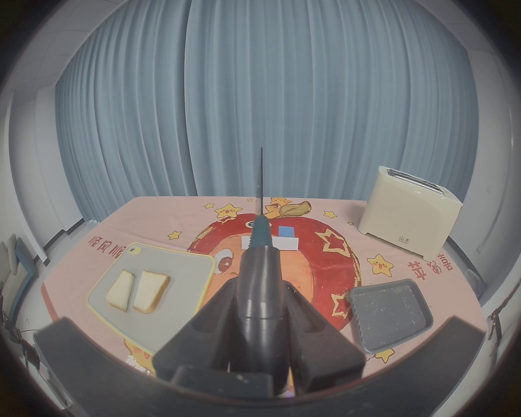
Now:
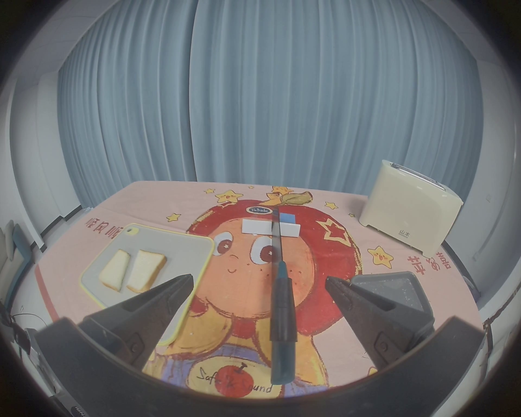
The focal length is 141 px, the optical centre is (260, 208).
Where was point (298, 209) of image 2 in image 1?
[297, 221]
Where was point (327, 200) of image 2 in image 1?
[326, 208]
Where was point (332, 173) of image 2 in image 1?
[330, 177]
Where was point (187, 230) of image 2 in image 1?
[188, 249]
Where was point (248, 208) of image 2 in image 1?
[247, 223]
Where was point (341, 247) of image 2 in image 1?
[340, 258]
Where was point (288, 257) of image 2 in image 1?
[287, 272]
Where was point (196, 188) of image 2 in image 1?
[195, 203]
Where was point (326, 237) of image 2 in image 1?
[325, 249]
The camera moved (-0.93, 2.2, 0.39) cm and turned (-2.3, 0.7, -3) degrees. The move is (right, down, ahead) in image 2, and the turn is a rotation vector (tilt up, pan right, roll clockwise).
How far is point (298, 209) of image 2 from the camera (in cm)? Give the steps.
Same point in image 1: (297, 221)
Lens distortion: small
Without the rotation = (297, 221) rotated by (2.3, -0.7, 3) degrees = (294, 217)
Shift in y = 217 − 209 = 8 px, too small to triangulate
Depth ≈ 36.9 cm
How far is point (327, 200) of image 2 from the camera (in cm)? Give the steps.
Same point in image 1: (326, 208)
Lens distortion: small
Without the rotation = (326, 208) rotated by (2.3, -0.7, 3) degrees = (324, 206)
Shift in y = 206 − 200 = 6 px, too small to triangulate
Depth ≈ 42.1 cm
